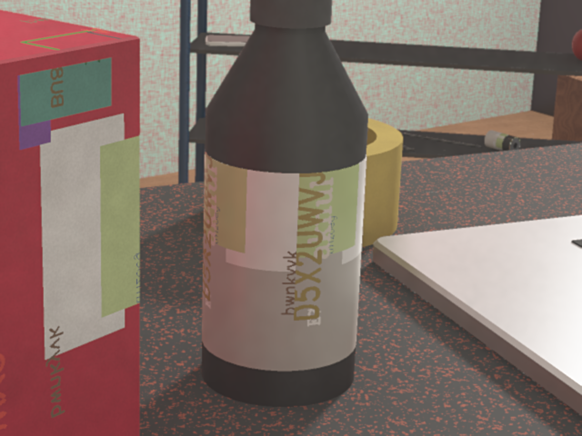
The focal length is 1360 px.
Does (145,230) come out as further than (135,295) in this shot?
Yes

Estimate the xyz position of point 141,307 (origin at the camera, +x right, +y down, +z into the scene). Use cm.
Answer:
(-6.6, 4.0, 60.3)

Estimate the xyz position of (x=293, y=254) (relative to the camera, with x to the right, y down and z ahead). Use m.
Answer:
(0.001, 0.013, 0.494)

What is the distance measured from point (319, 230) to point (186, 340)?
0.104 metres

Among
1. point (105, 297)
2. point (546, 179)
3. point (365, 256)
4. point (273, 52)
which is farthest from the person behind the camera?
point (546, 179)

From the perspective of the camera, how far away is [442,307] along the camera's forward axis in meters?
0.604

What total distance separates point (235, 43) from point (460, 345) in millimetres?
2059

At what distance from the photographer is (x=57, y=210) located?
1.324 feet

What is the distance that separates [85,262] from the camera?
41.8cm

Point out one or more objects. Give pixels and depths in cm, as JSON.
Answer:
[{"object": "bottle", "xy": [283, 214], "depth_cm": 48.9}]

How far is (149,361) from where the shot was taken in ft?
1.800

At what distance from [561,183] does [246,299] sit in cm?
36.2

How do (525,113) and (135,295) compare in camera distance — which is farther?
(525,113)

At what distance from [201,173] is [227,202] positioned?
2317 millimetres

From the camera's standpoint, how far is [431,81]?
163.87 inches

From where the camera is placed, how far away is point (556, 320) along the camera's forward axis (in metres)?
0.574

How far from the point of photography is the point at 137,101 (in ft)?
1.382

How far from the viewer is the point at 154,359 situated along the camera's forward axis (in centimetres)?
55.1
